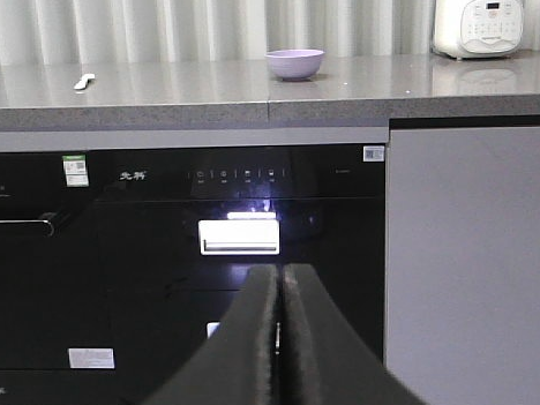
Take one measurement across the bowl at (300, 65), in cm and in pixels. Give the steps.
Actual span ≈ 11.3 cm
Endpoints: (268, 65), (320, 65)
Apparent span = 320 - 268 = 52 px
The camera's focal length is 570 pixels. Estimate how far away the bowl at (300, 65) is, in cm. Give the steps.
Distance from the camera = focal length × actual span / apparent span = 570 × 11.3 / 52 = 123.9 cm
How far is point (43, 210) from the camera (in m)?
1.15
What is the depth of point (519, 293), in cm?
115.1
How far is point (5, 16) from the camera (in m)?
1.66
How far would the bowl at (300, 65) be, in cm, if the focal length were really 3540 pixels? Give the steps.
Distance from the camera = focal length × actual span / apparent span = 3540 × 11.3 / 52 = 769.3 cm
